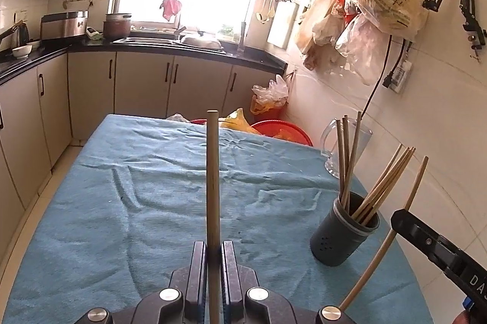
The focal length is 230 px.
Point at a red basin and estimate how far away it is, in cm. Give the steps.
Position in the image: (280, 130)
Opposite edges: (253, 123), (308, 135)
Span in pixels = √((308 - 253)² + (135 - 123)²) = 56 px
Actual span ≈ 25.4 cm
Depth = focal length · actual span / span in pixels = 230 · 25.4 / 56 = 104.3 cm
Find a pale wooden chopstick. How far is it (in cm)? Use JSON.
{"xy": [212, 178], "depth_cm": 12.6}
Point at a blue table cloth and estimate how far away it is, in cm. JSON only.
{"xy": [124, 208], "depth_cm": 33.9}
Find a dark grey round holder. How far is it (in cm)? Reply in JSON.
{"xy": [343, 235], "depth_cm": 29.6}
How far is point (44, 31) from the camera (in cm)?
95.0
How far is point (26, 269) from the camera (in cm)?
21.5
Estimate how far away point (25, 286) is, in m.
0.198
